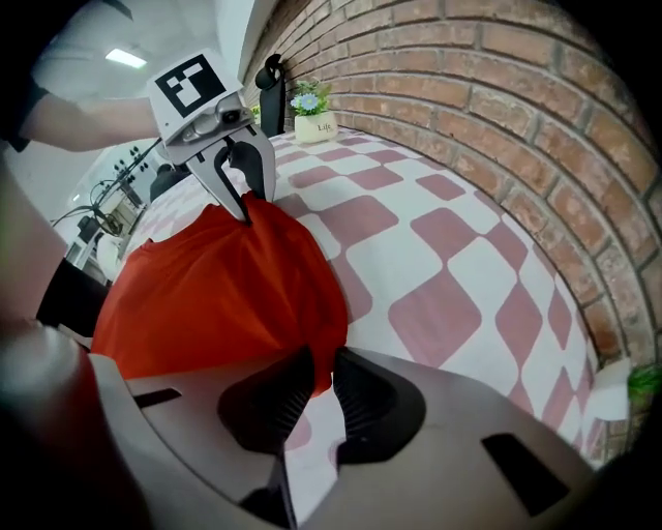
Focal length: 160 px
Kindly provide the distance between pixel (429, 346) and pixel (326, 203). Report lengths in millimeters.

217 mm

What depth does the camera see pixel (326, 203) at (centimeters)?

22.2 cm

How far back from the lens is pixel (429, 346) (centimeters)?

11.2 cm

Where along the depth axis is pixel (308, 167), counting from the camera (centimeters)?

29.8 cm

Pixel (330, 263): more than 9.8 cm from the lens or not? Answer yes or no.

yes

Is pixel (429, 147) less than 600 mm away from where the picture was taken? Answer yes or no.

yes

